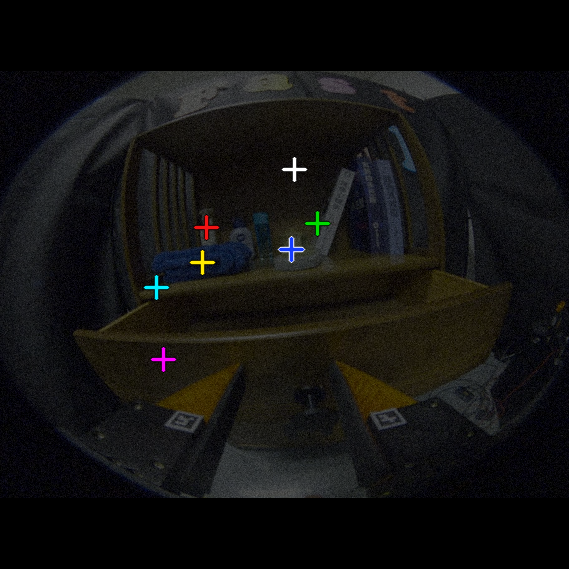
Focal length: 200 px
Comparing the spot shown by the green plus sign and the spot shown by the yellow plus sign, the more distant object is the spot shown by the green plus sign.
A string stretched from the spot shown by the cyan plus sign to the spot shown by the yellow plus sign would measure 4.1 inches.
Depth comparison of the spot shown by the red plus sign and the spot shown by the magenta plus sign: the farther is the spot shown by the red plus sign.
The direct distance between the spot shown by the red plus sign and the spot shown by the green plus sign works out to 12.9 inches.
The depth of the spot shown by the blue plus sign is 13.1 inches.
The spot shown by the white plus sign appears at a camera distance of 22.4 inches.
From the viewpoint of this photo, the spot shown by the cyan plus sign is 12.7 inches away.
